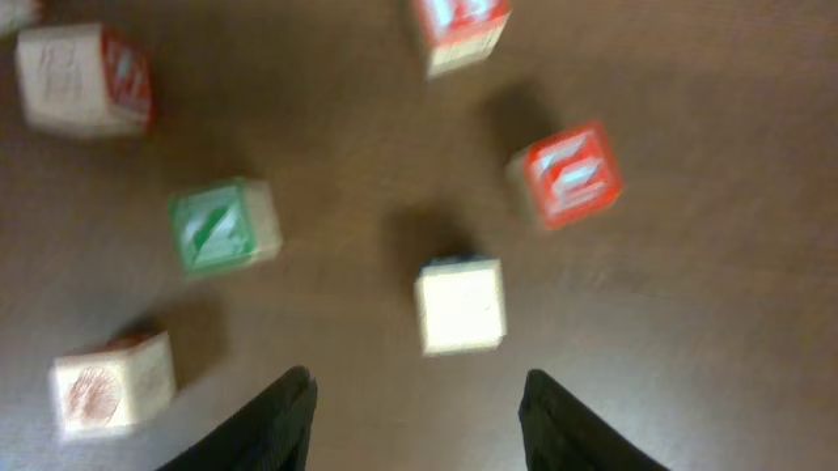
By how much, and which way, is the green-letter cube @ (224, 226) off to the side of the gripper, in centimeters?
7.5 cm left.
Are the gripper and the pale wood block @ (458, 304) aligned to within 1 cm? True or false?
False.
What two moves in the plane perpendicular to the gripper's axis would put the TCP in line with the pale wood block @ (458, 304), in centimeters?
1.7 cm right, 2.3 cm down.
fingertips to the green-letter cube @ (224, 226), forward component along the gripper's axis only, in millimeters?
~79 mm.
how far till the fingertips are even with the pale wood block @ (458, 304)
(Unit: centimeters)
~6.8 cm.
